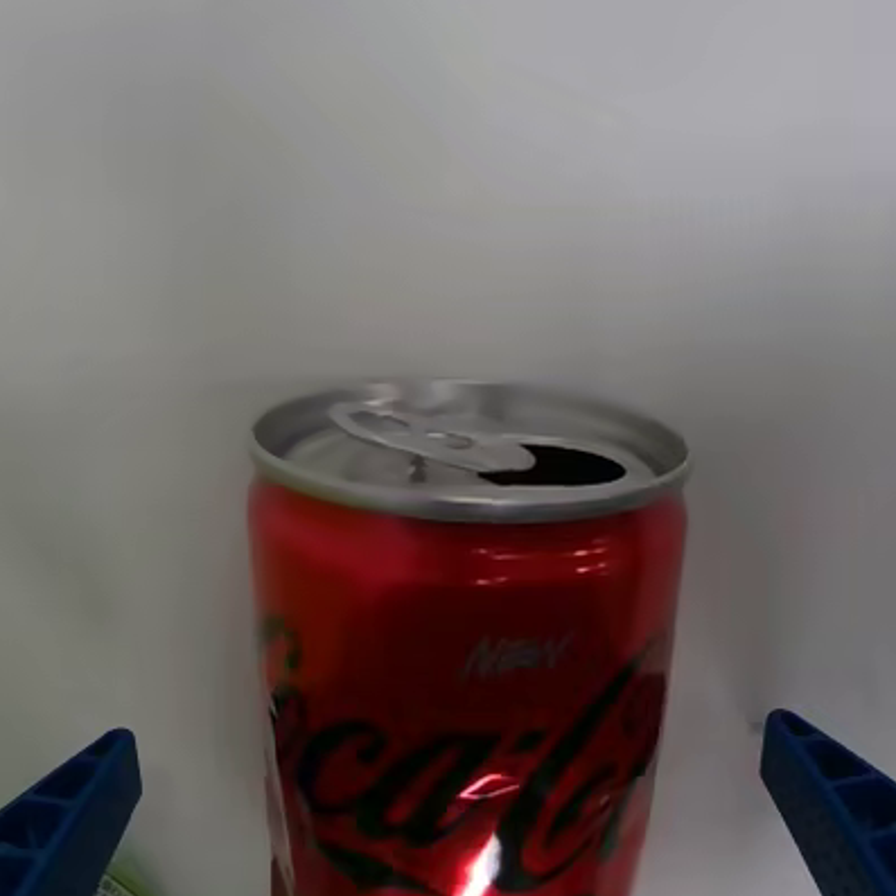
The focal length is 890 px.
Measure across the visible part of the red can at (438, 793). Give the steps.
True size ≈ 4.8 cm
Edges: (268, 788), (649, 801)
Apparent size = √((649 − 268)² + (801 − 788)²) = 381 px
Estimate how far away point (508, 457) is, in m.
0.107
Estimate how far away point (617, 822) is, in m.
0.104
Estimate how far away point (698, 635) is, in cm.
14.3
